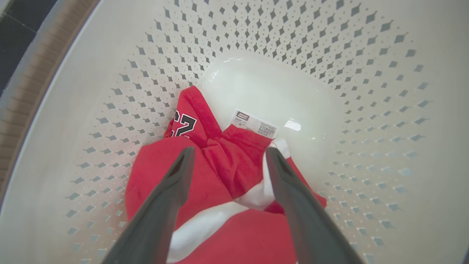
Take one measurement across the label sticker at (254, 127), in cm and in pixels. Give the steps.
Physical size ≈ 6.1 cm
Opposite edges: (231, 117), (275, 136)
Apparent size = √((275 - 231)² + (136 - 117)²) = 48 px
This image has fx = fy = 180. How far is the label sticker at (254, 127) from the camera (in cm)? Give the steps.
Distance = focal length × physical size / apparent size = 180 × 6.1 / 48 = 22.9 cm
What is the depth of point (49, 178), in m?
0.122
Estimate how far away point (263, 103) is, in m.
0.235
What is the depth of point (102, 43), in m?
0.121
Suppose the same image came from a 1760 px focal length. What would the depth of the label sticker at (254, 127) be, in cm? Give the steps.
Distance = focal length × physical size / apparent size = 1760 × 6.1 / 48 = 223.7 cm
